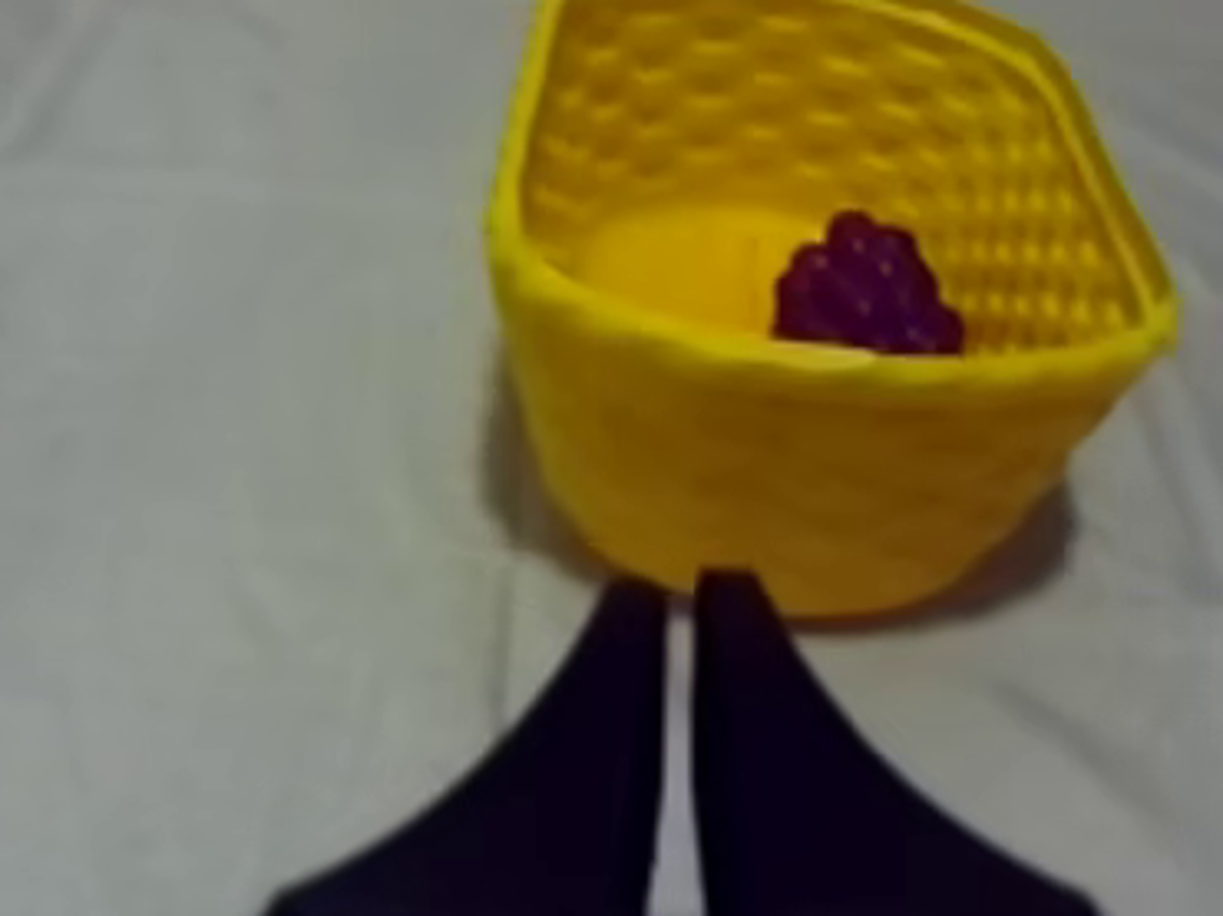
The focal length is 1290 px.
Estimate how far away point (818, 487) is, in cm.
30.3
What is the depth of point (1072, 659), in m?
0.358
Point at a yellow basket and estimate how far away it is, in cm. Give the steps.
Location: (818, 451)
Opposite edges: (487, 216), (1144, 367)
Size in the image = √((1144 − 487)² + (367 − 216)²) = 674 px
Real size ≈ 16.3 cm
Depth = focal length × real size / size in the image = 1290 × 16.3 / 674 = 31.2 cm
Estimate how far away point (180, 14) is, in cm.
56.6
